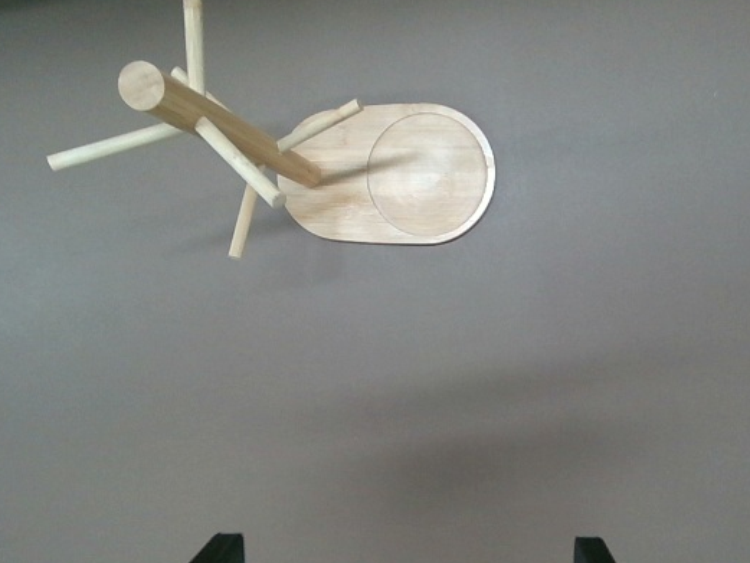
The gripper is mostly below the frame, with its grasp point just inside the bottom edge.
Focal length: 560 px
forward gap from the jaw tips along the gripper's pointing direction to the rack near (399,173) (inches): 15.8
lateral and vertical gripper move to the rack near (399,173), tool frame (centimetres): 3.6 to the left, 18.7 up
